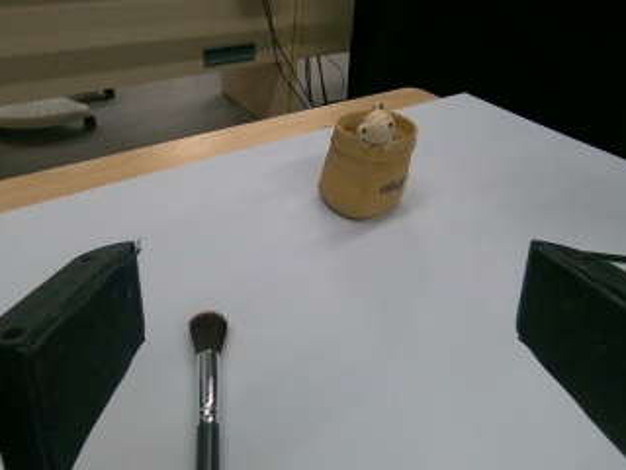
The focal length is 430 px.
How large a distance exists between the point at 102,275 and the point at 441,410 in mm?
235

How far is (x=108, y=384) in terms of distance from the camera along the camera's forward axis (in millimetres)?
79

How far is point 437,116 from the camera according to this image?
0.617m

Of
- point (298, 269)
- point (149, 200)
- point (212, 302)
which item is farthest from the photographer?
point (149, 200)

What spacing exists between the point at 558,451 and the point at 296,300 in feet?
0.593

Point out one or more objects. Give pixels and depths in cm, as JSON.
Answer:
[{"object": "brush", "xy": [206, 376], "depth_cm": 24.7}]

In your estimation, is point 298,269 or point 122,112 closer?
point 298,269

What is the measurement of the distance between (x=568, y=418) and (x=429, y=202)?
227 mm

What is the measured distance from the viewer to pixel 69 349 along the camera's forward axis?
0.216 feet

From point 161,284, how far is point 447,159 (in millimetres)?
362

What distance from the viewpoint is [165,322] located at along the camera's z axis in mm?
286

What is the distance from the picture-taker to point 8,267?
30.9cm

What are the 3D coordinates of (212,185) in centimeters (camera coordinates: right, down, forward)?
(-10.3, -5.1, 42.5)

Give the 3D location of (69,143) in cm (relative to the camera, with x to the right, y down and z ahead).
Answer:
(-100.6, -37.6, 168.3)

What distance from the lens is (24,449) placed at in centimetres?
6.0

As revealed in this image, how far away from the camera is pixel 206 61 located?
5.006 ft

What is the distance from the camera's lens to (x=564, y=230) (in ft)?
1.385

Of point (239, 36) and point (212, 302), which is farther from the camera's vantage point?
point (239, 36)
